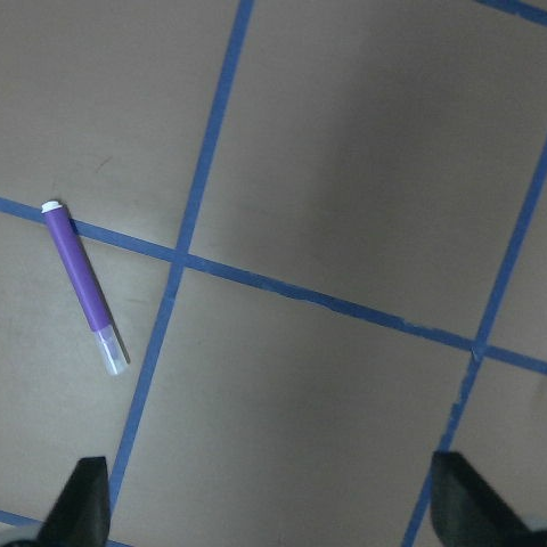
fingertips → the pen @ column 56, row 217: 27.4 centimeters
